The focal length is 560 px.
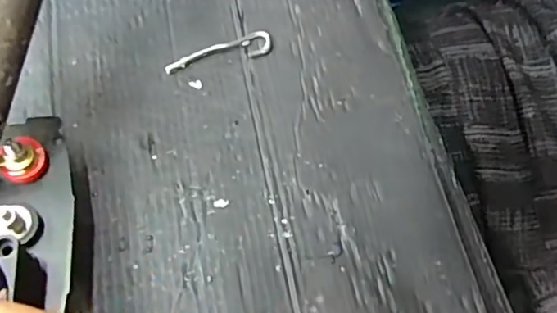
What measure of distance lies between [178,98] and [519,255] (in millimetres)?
236

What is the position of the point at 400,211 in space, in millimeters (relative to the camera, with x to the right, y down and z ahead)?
(47, 21, 215)

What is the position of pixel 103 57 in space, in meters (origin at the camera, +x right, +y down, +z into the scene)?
(-0.076, -0.043, 0.244)

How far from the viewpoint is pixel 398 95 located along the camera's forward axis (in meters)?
0.242

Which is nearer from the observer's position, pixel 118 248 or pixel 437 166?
pixel 118 248

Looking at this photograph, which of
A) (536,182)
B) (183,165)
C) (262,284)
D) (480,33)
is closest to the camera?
(262,284)

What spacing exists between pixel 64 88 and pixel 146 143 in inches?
1.76

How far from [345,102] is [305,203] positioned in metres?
0.050

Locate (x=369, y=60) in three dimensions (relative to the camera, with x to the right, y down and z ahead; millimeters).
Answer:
(40, -43, 250)

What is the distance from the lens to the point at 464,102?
371 mm

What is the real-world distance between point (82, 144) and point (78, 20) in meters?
0.062

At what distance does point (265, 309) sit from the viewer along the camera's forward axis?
0.199 meters

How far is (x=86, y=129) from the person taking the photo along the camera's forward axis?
22.9 cm

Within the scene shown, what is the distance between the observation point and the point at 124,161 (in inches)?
8.78

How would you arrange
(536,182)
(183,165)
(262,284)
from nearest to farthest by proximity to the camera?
(262,284)
(183,165)
(536,182)

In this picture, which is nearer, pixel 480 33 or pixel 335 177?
pixel 335 177

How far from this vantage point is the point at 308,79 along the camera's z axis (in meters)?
0.244

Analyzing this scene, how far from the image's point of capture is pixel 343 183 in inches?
8.69

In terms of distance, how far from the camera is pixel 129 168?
22.2 cm

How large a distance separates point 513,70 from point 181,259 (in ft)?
0.869

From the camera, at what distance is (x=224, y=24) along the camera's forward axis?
0.832 feet

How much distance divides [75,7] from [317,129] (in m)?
0.122

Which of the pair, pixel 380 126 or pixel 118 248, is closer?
pixel 118 248
